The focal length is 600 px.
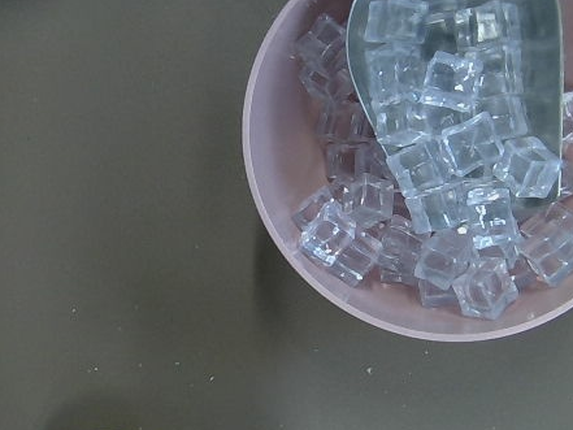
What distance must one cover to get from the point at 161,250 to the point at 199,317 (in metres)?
0.05

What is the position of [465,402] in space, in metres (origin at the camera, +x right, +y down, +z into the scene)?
(0.112, 0.117, 0.367)

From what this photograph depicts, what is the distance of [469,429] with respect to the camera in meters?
0.37

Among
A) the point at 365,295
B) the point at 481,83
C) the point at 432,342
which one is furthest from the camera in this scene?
the point at 432,342

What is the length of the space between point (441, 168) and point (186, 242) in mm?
172

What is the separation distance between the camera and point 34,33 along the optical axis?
0.40 meters

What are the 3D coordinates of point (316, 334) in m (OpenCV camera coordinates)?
(0.019, 0.075, 0.376)

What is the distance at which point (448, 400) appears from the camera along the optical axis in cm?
36.8

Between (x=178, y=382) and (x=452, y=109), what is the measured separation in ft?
0.76

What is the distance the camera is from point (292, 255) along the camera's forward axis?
0.932 feet

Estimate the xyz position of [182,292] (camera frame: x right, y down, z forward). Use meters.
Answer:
(-0.066, 0.050, 0.383)

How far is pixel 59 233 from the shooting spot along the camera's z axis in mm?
390

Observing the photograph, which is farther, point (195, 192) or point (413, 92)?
point (195, 192)

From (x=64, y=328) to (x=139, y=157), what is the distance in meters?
0.12

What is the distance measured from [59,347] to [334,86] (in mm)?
236

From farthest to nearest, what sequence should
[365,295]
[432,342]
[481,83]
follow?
1. [432,342]
2. [365,295]
3. [481,83]

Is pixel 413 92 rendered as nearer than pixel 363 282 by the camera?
Yes

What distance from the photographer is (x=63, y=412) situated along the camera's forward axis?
38.1cm

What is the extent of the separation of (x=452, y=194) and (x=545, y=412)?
0.558ft

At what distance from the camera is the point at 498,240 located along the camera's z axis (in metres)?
0.29

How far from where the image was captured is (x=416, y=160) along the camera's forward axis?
296mm

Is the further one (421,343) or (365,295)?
(421,343)

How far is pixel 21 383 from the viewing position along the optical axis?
384mm
